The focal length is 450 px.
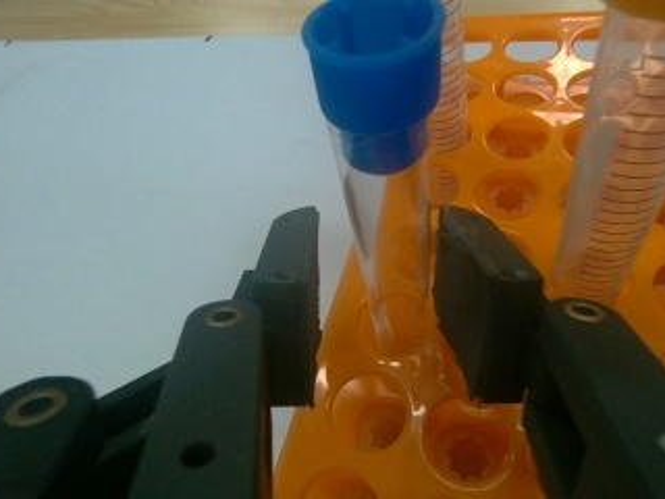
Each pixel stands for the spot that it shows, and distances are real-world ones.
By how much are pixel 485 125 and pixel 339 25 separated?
0.102 meters

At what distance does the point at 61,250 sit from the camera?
0.229 meters

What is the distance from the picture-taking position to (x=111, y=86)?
0.303 m

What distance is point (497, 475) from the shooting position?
92mm

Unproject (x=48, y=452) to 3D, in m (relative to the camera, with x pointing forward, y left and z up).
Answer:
(0.049, 0.030, -0.022)

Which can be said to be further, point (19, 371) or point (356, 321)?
point (19, 371)

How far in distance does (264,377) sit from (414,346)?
55mm

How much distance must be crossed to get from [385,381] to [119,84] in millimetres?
284

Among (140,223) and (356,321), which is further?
(140,223)

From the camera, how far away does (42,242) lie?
236mm

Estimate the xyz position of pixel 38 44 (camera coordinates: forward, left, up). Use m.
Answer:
(0.362, 0.233, 0.162)

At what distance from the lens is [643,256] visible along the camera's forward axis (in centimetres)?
10.9

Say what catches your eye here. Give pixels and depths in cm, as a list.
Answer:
- blue cap (377, 92): 4.5 cm

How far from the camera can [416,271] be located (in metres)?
0.079

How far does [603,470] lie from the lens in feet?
0.162

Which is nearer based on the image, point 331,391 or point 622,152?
point 622,152

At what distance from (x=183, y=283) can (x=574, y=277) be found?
155mm

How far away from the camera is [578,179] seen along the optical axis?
84 millimetres
